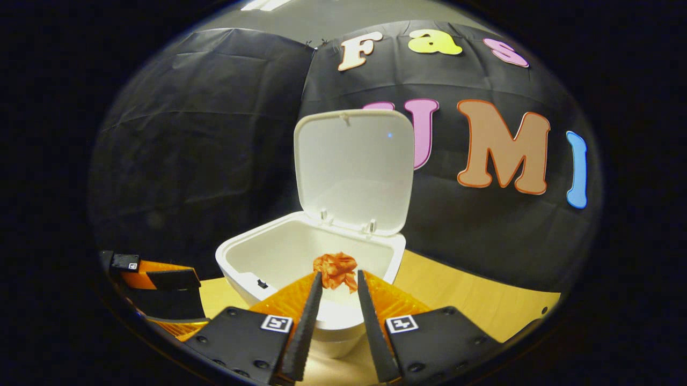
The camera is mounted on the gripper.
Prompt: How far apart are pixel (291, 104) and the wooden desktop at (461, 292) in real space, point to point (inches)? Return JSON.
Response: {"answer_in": 45.8}

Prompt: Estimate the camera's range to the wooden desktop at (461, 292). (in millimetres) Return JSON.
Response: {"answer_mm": 364}

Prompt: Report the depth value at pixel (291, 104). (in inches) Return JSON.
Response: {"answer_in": 30.1}

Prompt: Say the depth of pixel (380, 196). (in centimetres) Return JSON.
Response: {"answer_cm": 22.8}

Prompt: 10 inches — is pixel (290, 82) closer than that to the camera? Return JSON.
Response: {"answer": false}

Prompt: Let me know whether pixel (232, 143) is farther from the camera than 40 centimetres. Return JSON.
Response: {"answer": true}

